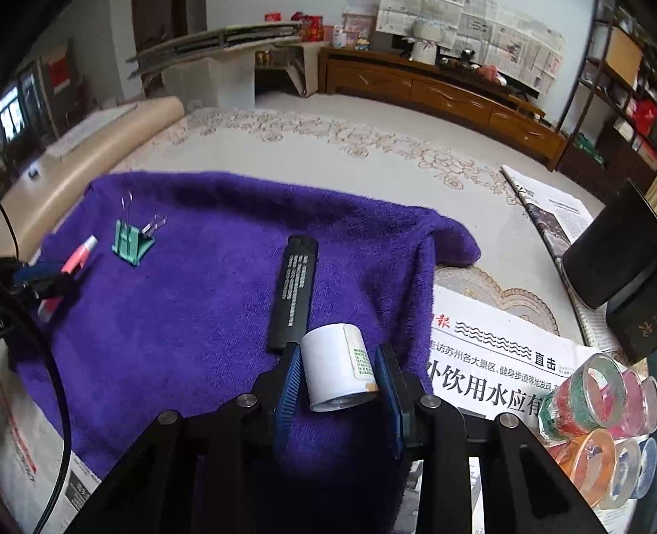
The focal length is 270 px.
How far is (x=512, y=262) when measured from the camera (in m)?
0.19

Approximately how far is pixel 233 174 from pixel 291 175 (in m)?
0.08

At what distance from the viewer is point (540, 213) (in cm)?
23.5

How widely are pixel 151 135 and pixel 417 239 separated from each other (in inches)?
17.90

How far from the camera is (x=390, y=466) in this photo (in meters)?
0.09

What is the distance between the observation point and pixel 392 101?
1.56 meters

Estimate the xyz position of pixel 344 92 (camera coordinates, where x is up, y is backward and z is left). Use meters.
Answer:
(1.287, -1.642, -0.106)

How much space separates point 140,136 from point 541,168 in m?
2.08

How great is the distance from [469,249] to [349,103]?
5.767 feet

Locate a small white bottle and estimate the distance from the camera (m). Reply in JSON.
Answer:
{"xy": [338, 369], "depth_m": 0.097}

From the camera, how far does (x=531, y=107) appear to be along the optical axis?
112.8 centimetres

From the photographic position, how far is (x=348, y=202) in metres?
0.17

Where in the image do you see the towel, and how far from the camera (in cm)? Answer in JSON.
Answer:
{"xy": [196, 317], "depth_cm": 14.6}

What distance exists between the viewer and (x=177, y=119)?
37.4cm

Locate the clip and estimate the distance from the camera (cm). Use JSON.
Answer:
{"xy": [131, 242], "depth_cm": 16.6}

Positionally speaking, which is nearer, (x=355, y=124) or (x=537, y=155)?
(x=355, y=124)

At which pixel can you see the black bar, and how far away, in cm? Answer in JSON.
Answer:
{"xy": [295, 298], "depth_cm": 14.5}

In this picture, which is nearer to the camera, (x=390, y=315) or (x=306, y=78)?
(x=390, y=315)

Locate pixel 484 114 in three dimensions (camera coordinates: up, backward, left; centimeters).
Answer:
(103.9, -133.5, -101.5)

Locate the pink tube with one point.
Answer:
[77, 259]

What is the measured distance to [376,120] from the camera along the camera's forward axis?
1.38m
